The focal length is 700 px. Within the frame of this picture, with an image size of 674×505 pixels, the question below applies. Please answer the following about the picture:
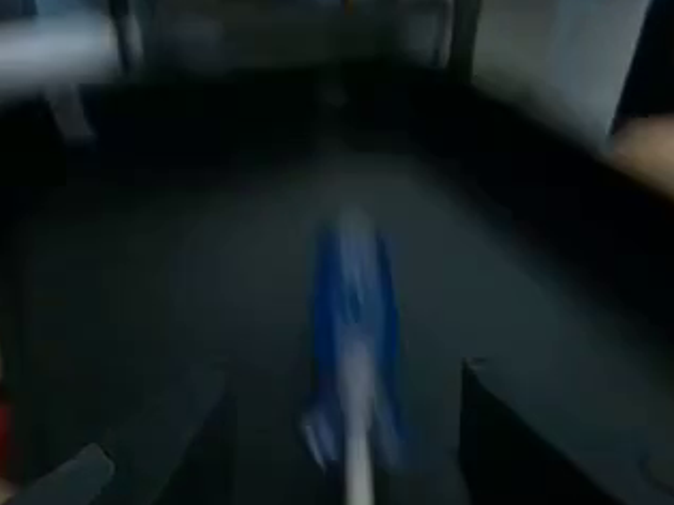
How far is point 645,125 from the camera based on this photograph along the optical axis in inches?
61.70

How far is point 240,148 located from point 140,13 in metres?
2.069

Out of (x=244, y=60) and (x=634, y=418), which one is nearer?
(x=634, y=418)

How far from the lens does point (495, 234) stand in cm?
29.0

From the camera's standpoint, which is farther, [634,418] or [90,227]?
[90,227]

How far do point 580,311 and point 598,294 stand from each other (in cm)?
1.4

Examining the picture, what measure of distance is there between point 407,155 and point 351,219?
0.069m

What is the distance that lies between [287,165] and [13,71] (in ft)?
6.576

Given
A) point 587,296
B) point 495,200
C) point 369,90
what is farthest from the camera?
point 369,90

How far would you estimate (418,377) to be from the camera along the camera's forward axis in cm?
21.6

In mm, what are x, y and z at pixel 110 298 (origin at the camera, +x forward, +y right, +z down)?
(233, -79, 16)

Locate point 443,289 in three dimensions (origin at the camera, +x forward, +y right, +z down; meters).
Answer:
(0.255, 0.038, 0.014)

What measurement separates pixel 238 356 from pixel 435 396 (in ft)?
0.201

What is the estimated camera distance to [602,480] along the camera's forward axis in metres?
0.068

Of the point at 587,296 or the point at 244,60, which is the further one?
the point at 244,60

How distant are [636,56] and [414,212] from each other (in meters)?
1.447

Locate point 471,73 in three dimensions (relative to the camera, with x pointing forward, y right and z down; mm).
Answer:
(337, 63, -85)

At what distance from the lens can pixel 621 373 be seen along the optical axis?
0.734 feet

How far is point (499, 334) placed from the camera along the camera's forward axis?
236 mm

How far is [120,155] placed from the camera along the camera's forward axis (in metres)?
0.314

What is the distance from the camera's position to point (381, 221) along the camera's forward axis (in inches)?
11.51

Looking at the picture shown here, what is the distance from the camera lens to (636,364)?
228 mm

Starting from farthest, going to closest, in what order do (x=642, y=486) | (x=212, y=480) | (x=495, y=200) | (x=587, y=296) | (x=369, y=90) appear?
(x=369, y=90), (x=495, y=200), (x=587, y=296), (x=212, y=480), (x=642, y=486)
